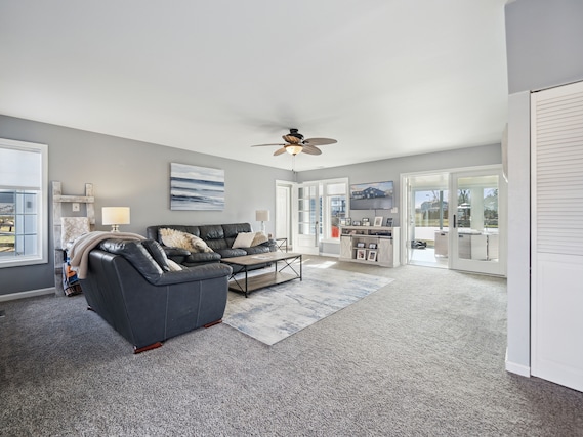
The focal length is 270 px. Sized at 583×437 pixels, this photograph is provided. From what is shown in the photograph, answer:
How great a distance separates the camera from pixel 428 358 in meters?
2.25

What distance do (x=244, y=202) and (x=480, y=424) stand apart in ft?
19.7

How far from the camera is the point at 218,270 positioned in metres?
2.78

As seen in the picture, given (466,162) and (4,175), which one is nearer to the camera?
(4,175)

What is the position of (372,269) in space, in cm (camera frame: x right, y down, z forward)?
(172, 109, 582)

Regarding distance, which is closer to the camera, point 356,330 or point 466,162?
point 356,330

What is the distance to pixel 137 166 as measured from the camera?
4931mm

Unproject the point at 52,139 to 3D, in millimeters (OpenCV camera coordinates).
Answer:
(-3567, -1176, 3992)

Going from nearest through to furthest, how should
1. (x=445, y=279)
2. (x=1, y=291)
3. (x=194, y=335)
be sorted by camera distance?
(x=194, y=335) → (x=1, y=291) → (x=445, y=279)

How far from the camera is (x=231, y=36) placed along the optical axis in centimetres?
209

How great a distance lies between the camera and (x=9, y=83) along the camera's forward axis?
110 inches

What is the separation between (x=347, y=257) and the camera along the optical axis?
6.89 m

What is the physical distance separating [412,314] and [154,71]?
3.79m

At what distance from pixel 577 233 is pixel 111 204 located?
5.69 m

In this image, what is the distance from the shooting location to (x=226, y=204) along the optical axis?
6.45 metres

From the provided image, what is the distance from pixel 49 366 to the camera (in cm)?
207

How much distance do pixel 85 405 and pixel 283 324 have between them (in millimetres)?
1692

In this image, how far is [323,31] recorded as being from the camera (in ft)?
6.69

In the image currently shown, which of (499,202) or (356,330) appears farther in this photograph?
(499,202)

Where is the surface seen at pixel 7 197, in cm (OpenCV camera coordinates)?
(-400, -30, 376)

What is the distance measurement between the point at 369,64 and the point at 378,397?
105 inches

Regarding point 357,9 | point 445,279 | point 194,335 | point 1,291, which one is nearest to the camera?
point 357,9

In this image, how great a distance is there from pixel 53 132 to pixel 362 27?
4.55 meters
